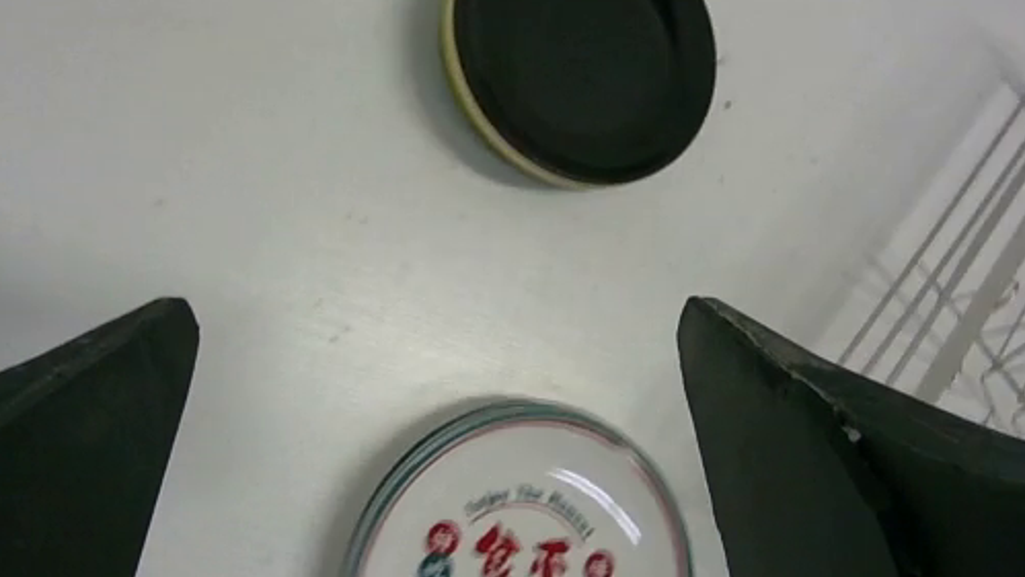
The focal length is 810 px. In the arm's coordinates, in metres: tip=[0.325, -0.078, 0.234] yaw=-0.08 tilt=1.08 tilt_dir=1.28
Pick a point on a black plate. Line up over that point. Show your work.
Black plate: pixel (582, 35)
Going straight down, the gripper lands at: (271, 337)
Offset right in the image ≈ 0.153 m
Offset up in the image ≈ 0.157 m
Image right, in the arm's axes = (cos(yaw), sin(yaw)) = (cos(-0.08), sin(-0.08)) = (0.997, -0.080)
Image up, in the arm's axes = (-sin(yaw), cos(yaw)) = (0.080, 0.997)
Move = offset right * image right + offset up * image up = 0.153 * (0.997, -0.080) + 0.157 * (0.080, 0.997) = (0.165, 0.144) m
New position = tip + move = (0.325, -0.078) + (0.165, 0.144) = (0.490, 0.066) m
Length of the move = sqrt(0.165^2 + 0.144^2) = 0.219 m
Lined up before moving (within 0.02 m)? 0.219 >= 0.02, so no
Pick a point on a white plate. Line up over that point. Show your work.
White plate: pixel (520, 565)
Going straight down, the gripper lands at: (271, 337)
Offset right in the image ≈ 0.117 m
Offset up in the image ≈ -0.108 m
Image right, in the arm's axes = (cos(yaw), sin(yaw)) = (cos(-0.08), sin(-0.08)) = (0.997, -0.080)
Image up, in the arm's axes = (-sin(yaw), cos(yaw)) = (0.080, 0.997)
Move = offset right * image right + offset up * image up = 0.117 * (0.997, -0.080) + (-0.108) * (0.080, 0.997) = (0.108, -0.117) m
New position = tip + move = (0.325, -0.078) + (0.108, -0.117) = (0.433, -0.195) m
Length of the move = sqrt(0.108^2 + (-0.117)^2) = 0.159 m
Lined up before moving (within 0.02 m)? 0.159 >= 0.02, so no
